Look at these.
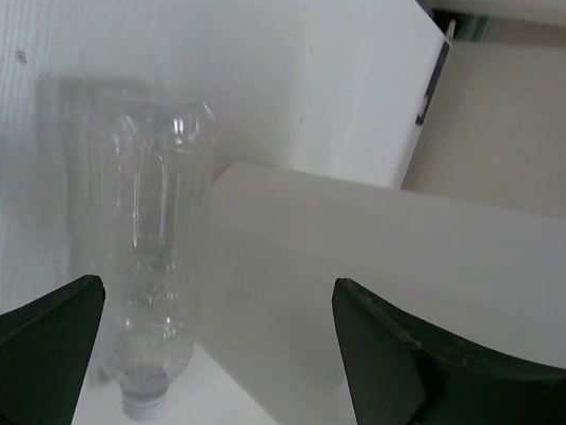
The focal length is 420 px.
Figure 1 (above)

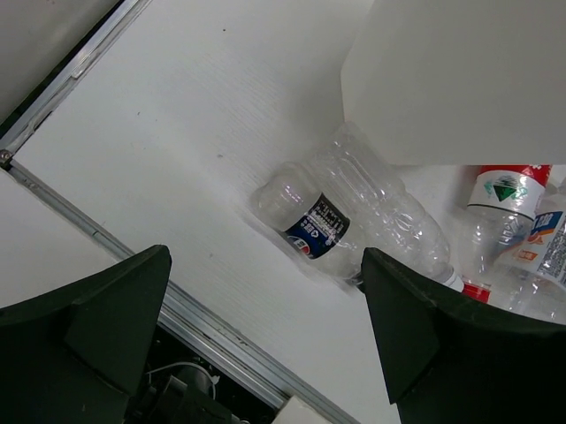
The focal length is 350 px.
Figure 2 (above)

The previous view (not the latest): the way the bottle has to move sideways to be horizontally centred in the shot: right.
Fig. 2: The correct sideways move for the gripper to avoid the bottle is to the left.
